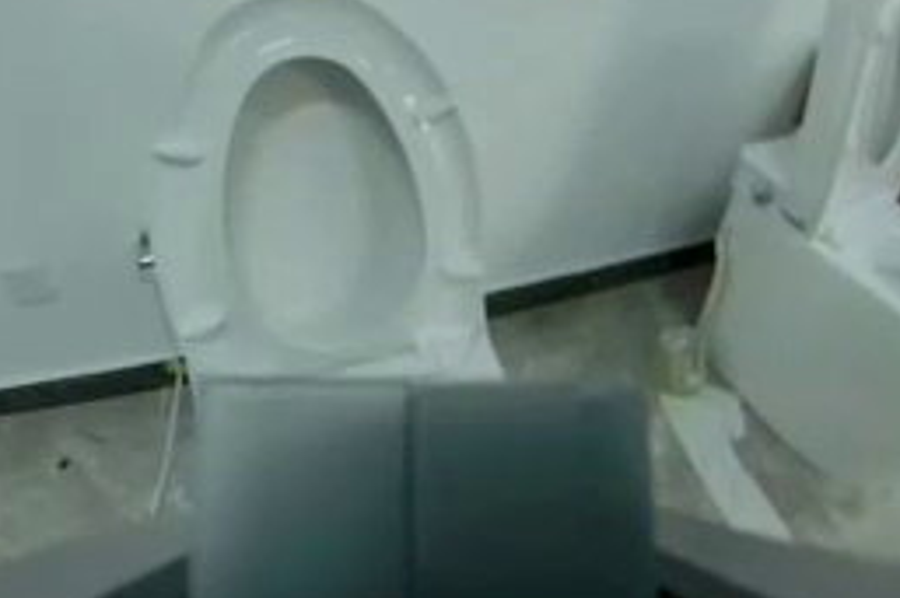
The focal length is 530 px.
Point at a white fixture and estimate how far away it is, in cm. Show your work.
Location: (313, 166)
Edge pixels: (155, 183), (474, 183)
Apparent size = 474 - 155 = 319 px
True size: about 31.6 cm
Distance = focal length * true size / apparent size = 530 * 31.6 / 319 = 52.5 cm
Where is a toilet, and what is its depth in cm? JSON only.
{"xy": [873, 344], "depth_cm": 69.4}
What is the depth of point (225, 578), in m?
0.064
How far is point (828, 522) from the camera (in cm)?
76.0
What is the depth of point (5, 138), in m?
0.686
